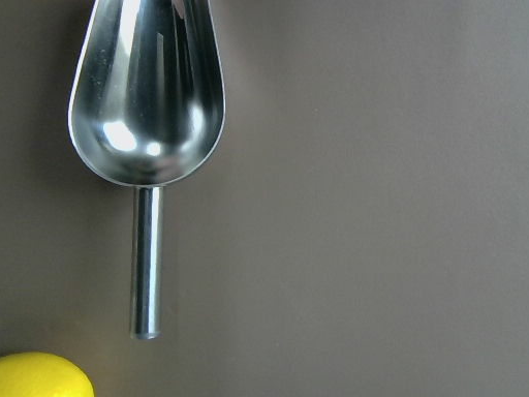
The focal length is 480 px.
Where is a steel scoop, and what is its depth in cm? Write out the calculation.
Location: (147, 98)
Edge pixels: (71, 136), (199, 166)
Size in the image = sqrt((199 - 71)^2 + (166 - 136)^2) = 131 px
True size: about 8.2 cm
Distance = focal length * true size / size in the image = 480 * 8.2 / 131 = 30.0 cm
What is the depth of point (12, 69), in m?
0.34
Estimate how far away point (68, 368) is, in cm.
33.5
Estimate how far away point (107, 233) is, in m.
0.35
